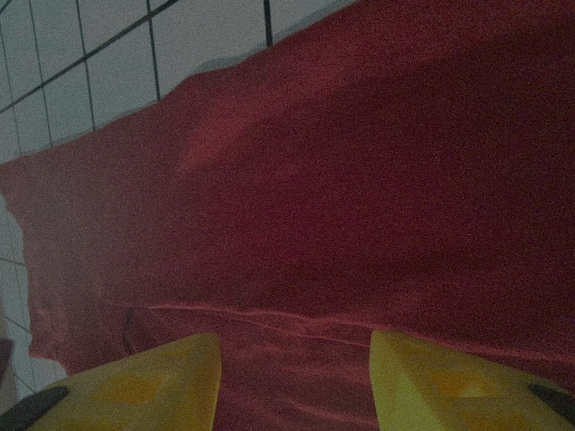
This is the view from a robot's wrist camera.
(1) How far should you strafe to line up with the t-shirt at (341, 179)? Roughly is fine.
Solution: Right 21 millimetres.
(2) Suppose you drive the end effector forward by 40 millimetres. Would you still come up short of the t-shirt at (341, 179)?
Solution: Yes.
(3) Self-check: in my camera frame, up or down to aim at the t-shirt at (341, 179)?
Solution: Up.
